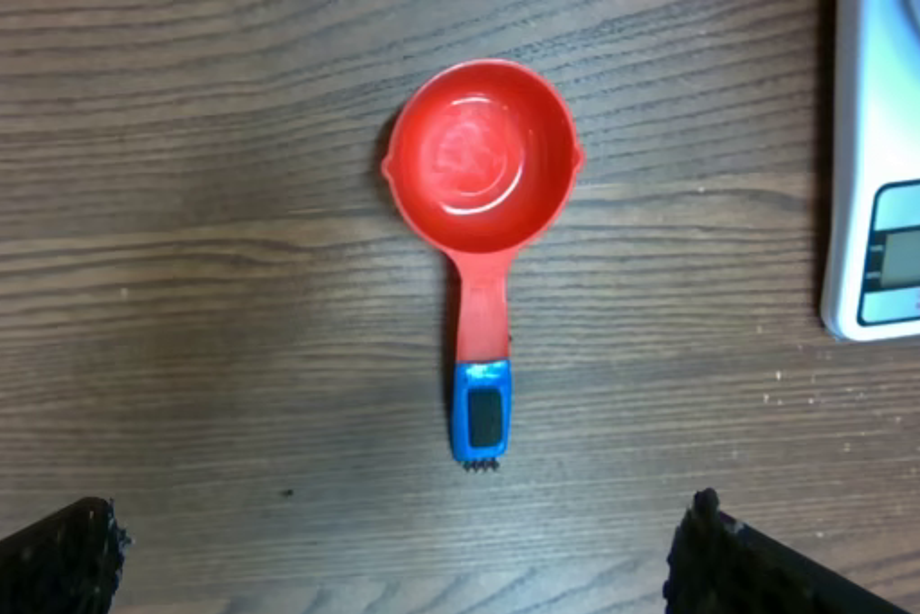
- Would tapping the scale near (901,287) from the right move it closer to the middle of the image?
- yes
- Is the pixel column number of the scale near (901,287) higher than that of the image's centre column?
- yes
